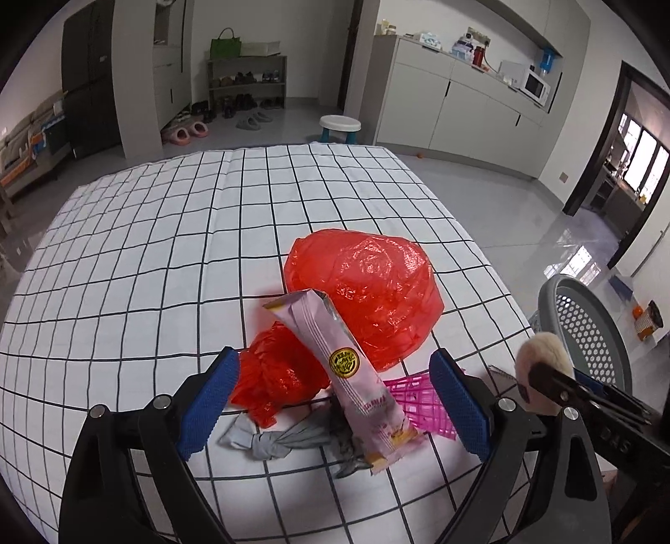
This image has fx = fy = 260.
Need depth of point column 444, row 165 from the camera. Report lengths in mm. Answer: 1630
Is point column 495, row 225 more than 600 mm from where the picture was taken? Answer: Yes
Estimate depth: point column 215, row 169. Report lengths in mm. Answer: 343
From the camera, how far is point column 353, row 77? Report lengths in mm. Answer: 1478
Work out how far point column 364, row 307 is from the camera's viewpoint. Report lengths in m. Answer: 0.138
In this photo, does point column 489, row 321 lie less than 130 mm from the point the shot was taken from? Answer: No
